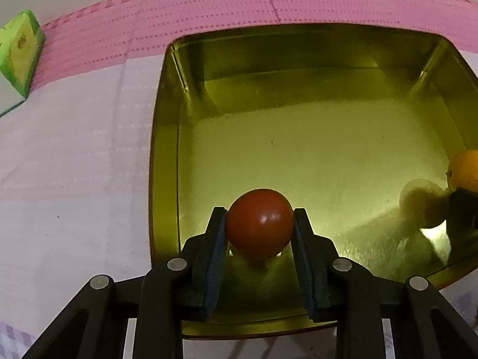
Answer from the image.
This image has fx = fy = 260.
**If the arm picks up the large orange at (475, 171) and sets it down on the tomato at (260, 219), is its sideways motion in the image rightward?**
no

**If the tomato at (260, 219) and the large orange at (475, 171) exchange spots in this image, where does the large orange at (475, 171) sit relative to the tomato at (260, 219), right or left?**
left

